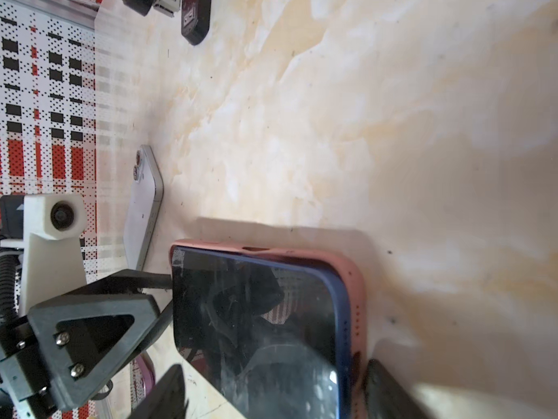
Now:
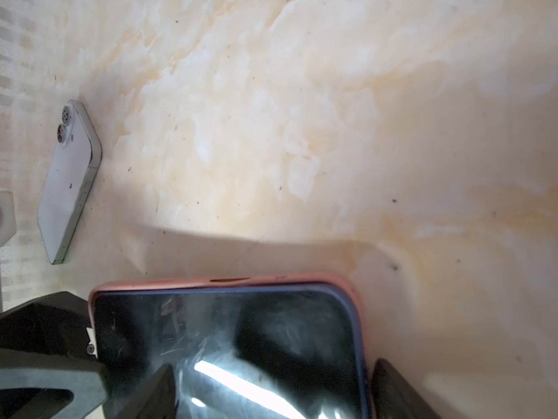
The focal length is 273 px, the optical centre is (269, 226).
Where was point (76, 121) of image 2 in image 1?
[145, 163]
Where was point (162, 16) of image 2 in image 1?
[201, 72]
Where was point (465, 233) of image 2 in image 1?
[460, 293]
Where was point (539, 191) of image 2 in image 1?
[536, 256]
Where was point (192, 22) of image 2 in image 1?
[222, 77]
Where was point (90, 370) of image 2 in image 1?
moved
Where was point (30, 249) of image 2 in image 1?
[120, 264]
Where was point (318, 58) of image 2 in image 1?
[319, 109]
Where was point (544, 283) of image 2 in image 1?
[547, 361]
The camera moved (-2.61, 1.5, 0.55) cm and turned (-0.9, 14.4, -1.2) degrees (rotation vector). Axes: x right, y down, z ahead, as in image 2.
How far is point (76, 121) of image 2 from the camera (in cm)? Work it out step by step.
Match in image 1: (145, 163)
Lens distortion: small, but non-square pixels can throw off triangulation
Depth ≈ 22.9 cm
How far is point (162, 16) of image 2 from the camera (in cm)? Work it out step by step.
Match in image 1: (201, 72)
Lens distortion: small, but non-square pixels can throw off triangulation
Depth ≈ 16.7 cm
